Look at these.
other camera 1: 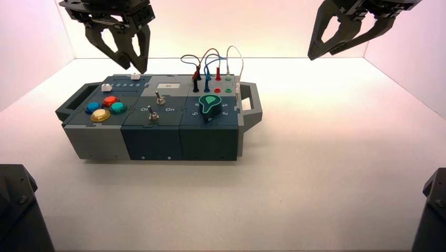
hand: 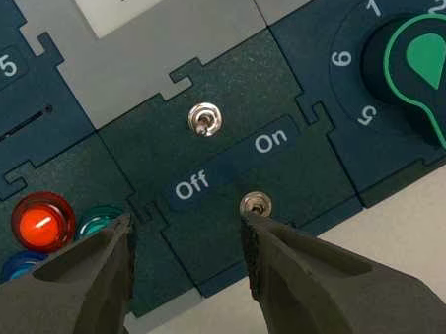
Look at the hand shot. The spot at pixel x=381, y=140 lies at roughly 0.238 metres from the camera.
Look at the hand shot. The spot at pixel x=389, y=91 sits 0.212 metres from the camera.
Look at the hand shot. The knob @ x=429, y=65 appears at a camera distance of 0.211 metres.
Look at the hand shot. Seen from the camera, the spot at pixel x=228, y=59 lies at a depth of 0.216 metres.
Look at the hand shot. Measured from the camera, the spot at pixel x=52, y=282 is 0.083 metres away.
